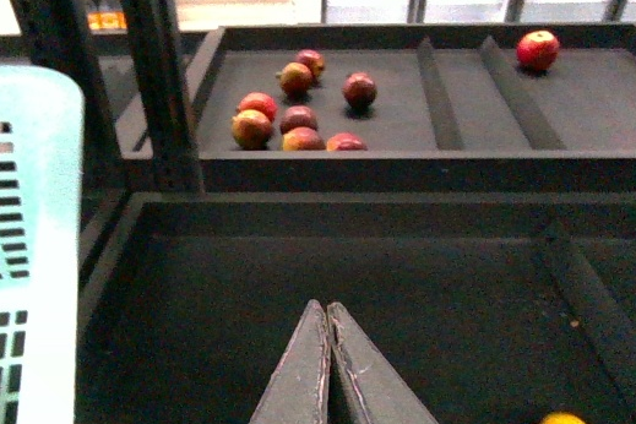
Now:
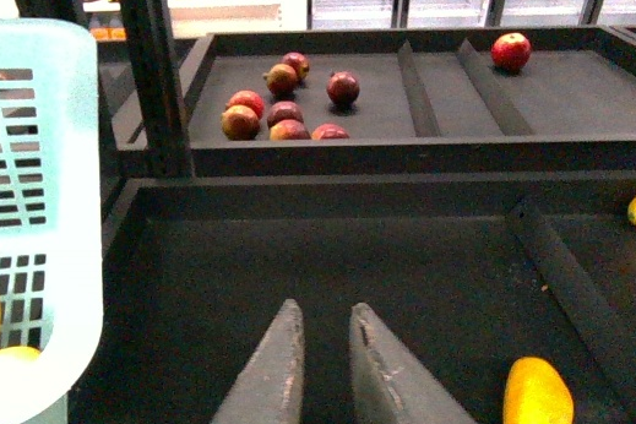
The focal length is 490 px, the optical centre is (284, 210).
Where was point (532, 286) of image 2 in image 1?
[560, 320]
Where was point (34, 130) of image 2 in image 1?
[15, 184]
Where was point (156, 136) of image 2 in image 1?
[161, 148]
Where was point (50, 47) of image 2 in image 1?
[35, 96]
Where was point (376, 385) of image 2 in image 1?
on the gripper
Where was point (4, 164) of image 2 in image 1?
out of view
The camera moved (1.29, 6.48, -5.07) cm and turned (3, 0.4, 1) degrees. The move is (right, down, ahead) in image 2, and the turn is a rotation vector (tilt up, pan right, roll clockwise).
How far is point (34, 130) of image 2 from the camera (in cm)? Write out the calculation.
Match in image 1: (15, 184)
Lens distortion: small
Corrected for the turn = (15, 184) rotated by (-3, -0.4, -1) degrees = (11, 214)
Disparity in y = 214 - 130 = 84 px
Pixels from centre = 214 - 210 = 4 px
Depth = (focal length · move down - pixels from centre · move ahead) / disparity = (490 · 6.48 - 4 · (-5.07)) / 84 = (3175.2 - (-20.28)) / 84 = 3195.48 / 84 = 38.0 cm
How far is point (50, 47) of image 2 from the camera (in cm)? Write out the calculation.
Match in image 1: (35, 96)
Lens distortion: small
Corrected for the turn = (35, 96) rotated by (-3, -0.4, -1) degrees = (32, 127)
Disparity in y = 127 - 47 = 80 px
Pixels from centre = 127 - 210 = -83 px
Depth = (focal length · move down - pixels from centre · move ahead) / disparity = (490 · 6.48 - (-83) · (-5.07)) / 80 = (3175.2 - 420.81) / 80 = 2754.39 / 80 = 34.4 cm
